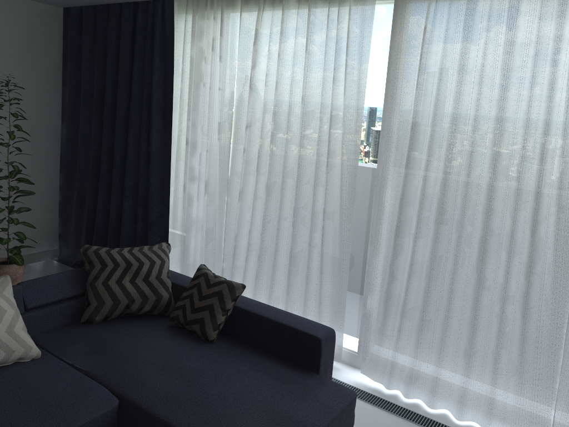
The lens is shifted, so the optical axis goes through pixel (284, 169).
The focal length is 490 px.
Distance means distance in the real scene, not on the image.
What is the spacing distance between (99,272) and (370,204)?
71.5 inches

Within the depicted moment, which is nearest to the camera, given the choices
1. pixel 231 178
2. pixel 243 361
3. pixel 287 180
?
pixel 243 361

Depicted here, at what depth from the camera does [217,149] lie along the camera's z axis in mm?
3968

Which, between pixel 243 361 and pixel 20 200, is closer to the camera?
pixel 243 361

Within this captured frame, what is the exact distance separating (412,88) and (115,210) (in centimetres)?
294

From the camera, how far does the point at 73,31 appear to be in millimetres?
4761

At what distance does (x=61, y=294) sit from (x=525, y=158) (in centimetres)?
281

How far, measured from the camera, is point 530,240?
2602 mm

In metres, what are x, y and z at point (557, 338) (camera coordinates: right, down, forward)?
(1.44, 0.89, 2.58)

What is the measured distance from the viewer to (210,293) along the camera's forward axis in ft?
9.93

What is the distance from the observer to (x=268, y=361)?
2.77 meters

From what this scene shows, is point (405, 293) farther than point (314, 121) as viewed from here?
No

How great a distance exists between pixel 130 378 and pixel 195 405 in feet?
1.30

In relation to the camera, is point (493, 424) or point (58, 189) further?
point (58, 189)

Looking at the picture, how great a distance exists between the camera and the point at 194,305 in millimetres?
3022

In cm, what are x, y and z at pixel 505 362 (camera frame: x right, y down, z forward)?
(124, 108, 275)

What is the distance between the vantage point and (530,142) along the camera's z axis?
2618 millimetres

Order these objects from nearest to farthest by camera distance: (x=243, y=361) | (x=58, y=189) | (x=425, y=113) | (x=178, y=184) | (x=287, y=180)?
(x=243, y=361) → (x=425, y=113) → (x=287, y=180) → (x=178, y=184) → (x=58, y=189)

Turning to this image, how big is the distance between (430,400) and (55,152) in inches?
162

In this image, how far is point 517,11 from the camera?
2582mm

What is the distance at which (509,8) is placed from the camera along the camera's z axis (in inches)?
103

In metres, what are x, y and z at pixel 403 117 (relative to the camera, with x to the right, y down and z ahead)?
(0.73, -0.32, 3.01)

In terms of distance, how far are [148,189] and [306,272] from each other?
1724 mm
